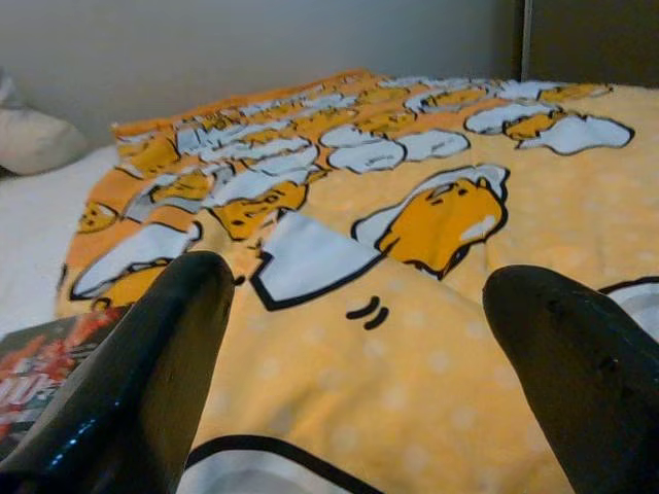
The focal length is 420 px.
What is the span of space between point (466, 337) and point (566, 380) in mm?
135

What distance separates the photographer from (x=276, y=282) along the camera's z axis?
0.774 feet

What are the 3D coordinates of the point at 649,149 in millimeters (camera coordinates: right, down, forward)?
(319, -93, 412)

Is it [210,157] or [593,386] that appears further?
[210,157]

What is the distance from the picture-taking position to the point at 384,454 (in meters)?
0.18

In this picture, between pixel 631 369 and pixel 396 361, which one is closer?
pixel 631 369

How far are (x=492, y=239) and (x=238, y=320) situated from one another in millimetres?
208

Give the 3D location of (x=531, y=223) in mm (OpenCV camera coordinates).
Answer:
(164, -16, 335)

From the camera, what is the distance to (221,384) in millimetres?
197

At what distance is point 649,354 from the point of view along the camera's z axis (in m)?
0.06

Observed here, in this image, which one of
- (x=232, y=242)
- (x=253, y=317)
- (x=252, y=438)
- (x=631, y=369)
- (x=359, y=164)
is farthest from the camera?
(x=359, y=164)

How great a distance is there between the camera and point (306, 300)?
227mm

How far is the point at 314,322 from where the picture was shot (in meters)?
0.22

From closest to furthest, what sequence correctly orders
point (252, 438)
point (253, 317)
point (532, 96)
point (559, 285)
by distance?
point (559, 285)
point (252, 438)
point (253, 317)
point (532, 96)

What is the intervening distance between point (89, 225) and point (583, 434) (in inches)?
24.53

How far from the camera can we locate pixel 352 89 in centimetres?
103.9

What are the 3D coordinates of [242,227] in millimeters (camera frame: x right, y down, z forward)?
(-91, -16, 446)

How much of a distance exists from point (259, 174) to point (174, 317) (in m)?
0.55

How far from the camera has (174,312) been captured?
0.07m

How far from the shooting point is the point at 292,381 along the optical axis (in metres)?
0.20

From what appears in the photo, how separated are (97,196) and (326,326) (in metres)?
0.59

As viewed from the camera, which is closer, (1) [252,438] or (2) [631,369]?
(2) [631,369]

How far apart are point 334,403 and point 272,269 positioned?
3.42 inches
